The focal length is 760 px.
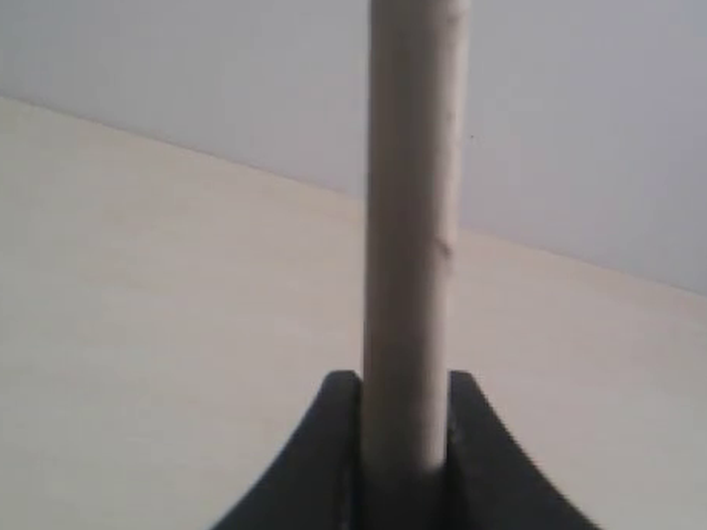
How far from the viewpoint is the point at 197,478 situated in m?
0.357

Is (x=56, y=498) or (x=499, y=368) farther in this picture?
(x=499, y=368)

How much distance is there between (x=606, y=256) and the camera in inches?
26.05

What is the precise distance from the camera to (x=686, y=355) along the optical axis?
615 mm

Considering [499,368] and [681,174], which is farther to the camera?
[681,174]

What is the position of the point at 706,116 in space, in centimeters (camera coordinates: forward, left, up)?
(57.5, -27.5, 11.6)

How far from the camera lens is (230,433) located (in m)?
0.383

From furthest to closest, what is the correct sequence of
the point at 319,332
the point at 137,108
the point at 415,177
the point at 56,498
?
1. the point at 137,108
2. the point at 319,332
3. the point at 56,498
4. the point at 415,177

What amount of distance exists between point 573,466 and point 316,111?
0.294 metres

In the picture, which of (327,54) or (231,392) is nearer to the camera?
(231,392)

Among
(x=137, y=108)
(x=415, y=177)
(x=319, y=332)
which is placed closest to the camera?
(x=415, y=177)

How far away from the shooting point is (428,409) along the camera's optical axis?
0.089 metres

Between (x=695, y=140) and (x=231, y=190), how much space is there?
0.365 m

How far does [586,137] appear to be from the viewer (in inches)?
22.78

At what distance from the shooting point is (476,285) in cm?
57.0

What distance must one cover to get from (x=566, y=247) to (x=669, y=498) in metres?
0.240

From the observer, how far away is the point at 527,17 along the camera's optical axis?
509 millimetres

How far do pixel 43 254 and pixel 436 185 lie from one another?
390 millimetres

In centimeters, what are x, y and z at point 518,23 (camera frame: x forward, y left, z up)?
(51.1, -11.4, 16.7)

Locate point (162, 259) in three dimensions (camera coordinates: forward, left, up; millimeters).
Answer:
(461, 113, 4)

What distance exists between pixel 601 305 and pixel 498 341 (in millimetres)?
143

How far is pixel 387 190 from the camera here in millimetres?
80
